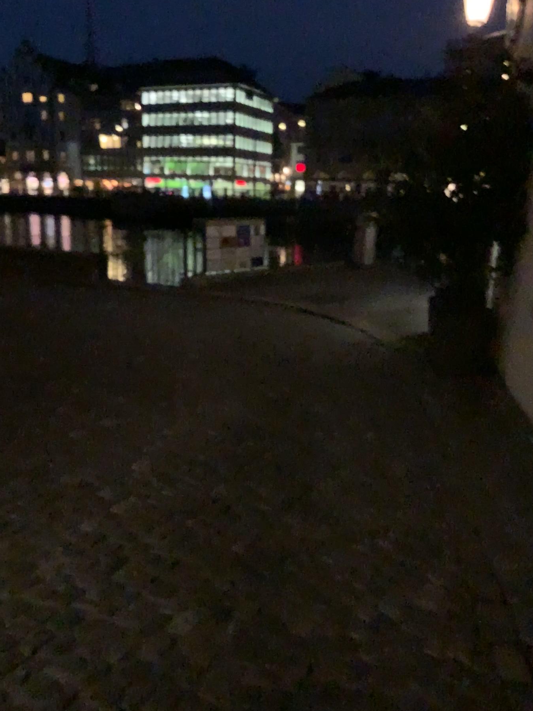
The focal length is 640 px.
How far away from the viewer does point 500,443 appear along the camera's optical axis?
3.62 metres

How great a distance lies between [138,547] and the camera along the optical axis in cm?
248

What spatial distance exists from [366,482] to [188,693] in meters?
1.59

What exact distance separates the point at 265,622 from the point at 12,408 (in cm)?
262

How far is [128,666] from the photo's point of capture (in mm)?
1862

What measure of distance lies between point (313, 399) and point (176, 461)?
1.38 meters

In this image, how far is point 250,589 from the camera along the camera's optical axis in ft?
7.36

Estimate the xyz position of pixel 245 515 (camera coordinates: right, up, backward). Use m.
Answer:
(-0.09, -0.70, -2.78)

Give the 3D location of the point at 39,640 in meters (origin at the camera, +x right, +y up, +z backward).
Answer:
(-0.69, -0.87, -1.95)

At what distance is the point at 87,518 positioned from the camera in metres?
2.70

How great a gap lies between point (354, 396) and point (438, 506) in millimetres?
1661

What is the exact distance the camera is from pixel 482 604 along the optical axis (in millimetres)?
2210

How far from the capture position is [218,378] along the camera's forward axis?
4.87 meters

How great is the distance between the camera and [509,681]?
1864 millimetres

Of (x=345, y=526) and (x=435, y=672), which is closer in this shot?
(x=435, y=672)

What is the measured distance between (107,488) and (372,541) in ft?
4.08

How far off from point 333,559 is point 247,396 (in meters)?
2.09

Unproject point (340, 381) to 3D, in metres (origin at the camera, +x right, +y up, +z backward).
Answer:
(0.56, -0.20, -4.89)

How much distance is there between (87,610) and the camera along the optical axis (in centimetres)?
209
